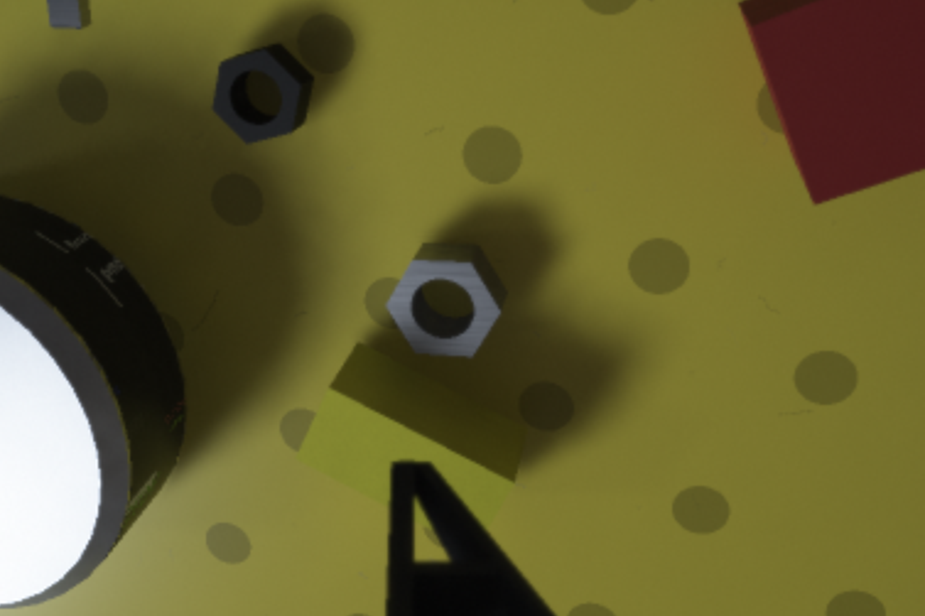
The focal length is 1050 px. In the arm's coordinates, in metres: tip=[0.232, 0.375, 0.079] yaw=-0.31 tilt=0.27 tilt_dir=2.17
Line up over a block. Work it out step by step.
Block: at (410, 425)
Spot straight below the gripper: (349, 184)
Offset right in the picture ≈ 0.016 m
Offset up in the picture ≈ -0.041 m
Picture right, in the arm's axes = (cos(yaw), sin(yaw)) = (cos(-0.31), sin(-0.31)) = (0.952, -0.305)
Picture up, in the arm's axes = (-sin(yaw), cos(yaw)) = (0.305, 0.952)
Move = offset right * picture right + offset up * picture up = 0.016 * (0.952, -0.305) + (-0.041) * (0.305, 0.952) = (0.003, -0.044) m
Target = tip + move = (0.232, 0.375) + (0.003, -0.044) = (0.235, 0.331) m
Distance to move = sqrt(0.003^2 + (-0.044)^2) = 0.044 m
Lined up before moving (within 0.02 m)? 0.044 >= 0.02, so no
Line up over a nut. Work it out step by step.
Nut: at (239, 99)
Spot straight below the gripper: (349, 184)
Offset right in the picture ≈ -0.020 m
Offset up in the picture ≈ 0.018 m
Picture right, in the arm's axes = (cos(yaw), sin(yaw)) = (cos(-0.31), sin(-0.31)) = (0.952, -0.305)
Picture up, in the arm's axes = (-sin(yaw), cos(yaw)) = (0.305, 0.952)
Move = offset right * picture right + offset up * picture up = -0.020 * (0.952, -0.305) + 0.018 * (0.305, 0.952) = (-0.014, 0.023) m
Target = tip + move = (0.232, 0.375) + (-0.014, 0.023) = (0.218, 0.398) m
Distance to move = sqrt((-0.014)^2 + 0.023^2) = 0.027 m
Lined up before moving (within 0.02 m)? 0.027 >= 0.02, so no
